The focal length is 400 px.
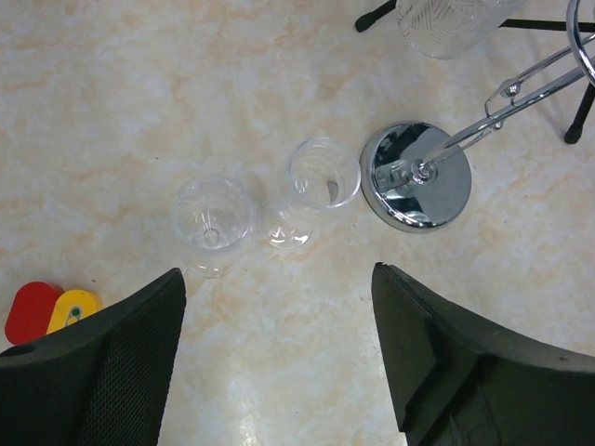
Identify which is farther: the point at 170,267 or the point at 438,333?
the point at 170,267

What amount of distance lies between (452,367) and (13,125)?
52.6 cm

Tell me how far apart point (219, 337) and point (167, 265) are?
99 millimetres

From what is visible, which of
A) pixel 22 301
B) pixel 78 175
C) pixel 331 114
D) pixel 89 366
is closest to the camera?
pixel 89 366

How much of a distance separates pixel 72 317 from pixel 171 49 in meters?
0.338

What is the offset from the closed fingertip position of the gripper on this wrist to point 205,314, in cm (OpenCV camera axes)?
(-9.6, 8.2, 29.2)

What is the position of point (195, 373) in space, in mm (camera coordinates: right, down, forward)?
(-110, 161, 426)

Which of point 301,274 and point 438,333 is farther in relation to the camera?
point 301,274

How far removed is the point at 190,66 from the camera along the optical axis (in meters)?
0.500

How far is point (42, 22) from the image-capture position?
47.5 cm

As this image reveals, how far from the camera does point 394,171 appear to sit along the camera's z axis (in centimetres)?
50.0

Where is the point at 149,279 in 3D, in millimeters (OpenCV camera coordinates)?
(-164, 62, 437)

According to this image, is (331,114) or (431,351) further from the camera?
(331,114)

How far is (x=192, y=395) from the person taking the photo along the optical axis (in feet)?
1.381

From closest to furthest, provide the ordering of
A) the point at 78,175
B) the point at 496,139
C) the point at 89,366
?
the point at 89,366 < the point at 78,175 < the point at 496,139

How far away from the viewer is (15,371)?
0.053 metres

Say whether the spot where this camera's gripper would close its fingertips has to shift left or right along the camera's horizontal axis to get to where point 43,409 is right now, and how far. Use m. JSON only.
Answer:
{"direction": "left", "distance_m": 0.033}

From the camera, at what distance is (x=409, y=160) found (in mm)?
507

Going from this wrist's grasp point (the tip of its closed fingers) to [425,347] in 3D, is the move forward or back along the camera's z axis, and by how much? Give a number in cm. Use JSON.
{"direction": "back", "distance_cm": 5.3}

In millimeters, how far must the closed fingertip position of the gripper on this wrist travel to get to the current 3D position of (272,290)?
318

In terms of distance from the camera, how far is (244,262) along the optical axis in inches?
18.15

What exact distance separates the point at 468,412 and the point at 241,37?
53.7 cm

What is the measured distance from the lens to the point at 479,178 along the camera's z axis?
1.791ft

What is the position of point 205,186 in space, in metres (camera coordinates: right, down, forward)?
(-0.068, -0.027, 0.293)

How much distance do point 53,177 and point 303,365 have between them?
1.153 feet

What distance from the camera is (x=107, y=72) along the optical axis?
0.478 metres

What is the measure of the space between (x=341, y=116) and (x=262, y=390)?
347mm
